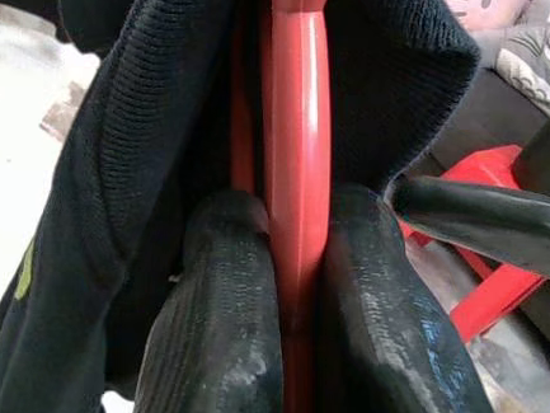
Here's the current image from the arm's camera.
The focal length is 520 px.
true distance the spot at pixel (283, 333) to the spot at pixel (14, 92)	1.19 m
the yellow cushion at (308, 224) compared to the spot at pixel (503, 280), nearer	not in view
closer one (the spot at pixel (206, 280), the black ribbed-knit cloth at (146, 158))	the spot at pixel (206, 280)
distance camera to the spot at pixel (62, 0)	0.19 m
